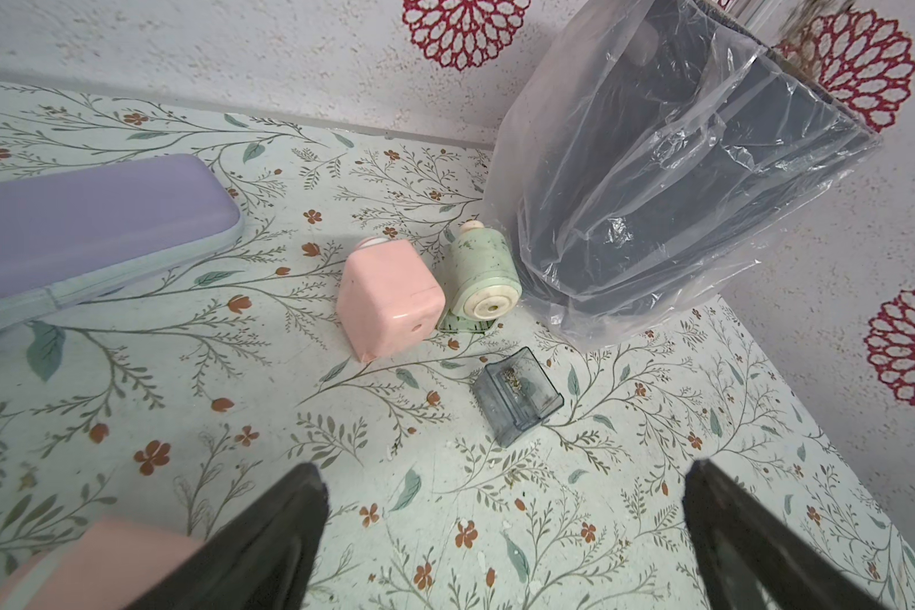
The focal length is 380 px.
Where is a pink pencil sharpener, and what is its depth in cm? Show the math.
Pixel: (390, 304)
Opposite edges: (359, 244), (411, 345)
Size in the image = √((411 - 359)² + (345 - 244)²) = 114 px
True size ≈ 7.9 cm
Depth = focal length · true size / size in the image = 380 · 7.9 / 114 = 26.3 cm
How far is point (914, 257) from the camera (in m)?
0.50
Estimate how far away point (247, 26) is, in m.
0.39
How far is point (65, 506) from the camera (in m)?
0.20
